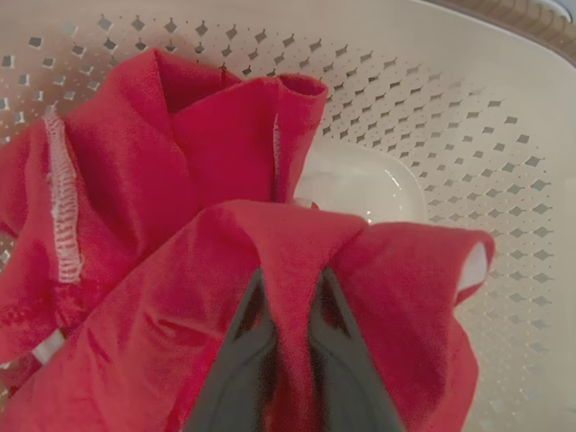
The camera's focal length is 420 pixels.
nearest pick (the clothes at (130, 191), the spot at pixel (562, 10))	the clothes at (130, 191)
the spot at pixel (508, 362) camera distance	20.8cm
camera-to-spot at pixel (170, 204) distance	16.4cm
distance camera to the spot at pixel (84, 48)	17.7cm
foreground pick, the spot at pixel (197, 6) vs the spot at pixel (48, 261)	the spot at pixel (48, 261)
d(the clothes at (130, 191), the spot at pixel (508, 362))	20.0cm
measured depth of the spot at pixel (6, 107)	17.1cm
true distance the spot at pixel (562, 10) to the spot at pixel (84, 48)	20.7cm
